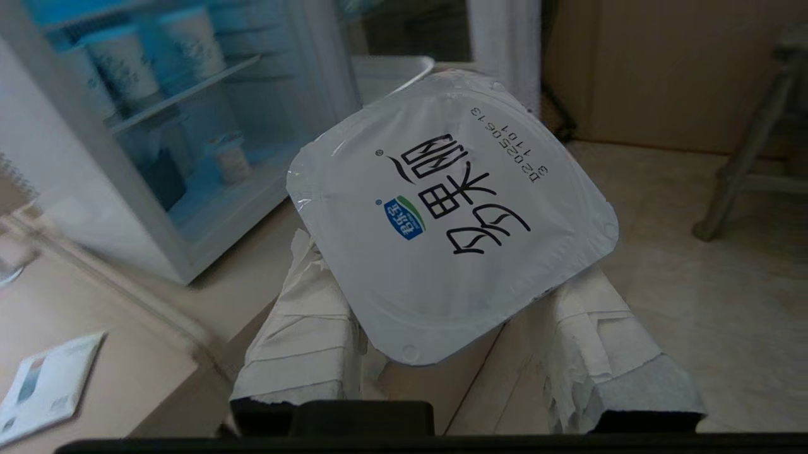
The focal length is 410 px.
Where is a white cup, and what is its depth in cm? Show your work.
Location: (113, 45)
Endpoints: (104, 76), (142, 49)
Size in the image = √((142 − 104)² + (76 − 49)²) = 47 px
Physical size ≈ 6.4 cm
Depth = focal length × physical size ÷ size in the image = 410 × 6.4 ÷ 47 = 55.8 cm
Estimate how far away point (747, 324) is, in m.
1.213
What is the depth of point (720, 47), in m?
1.577
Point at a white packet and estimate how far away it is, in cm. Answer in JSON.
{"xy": [40, 402], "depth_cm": 42.9}
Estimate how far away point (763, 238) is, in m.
1.492
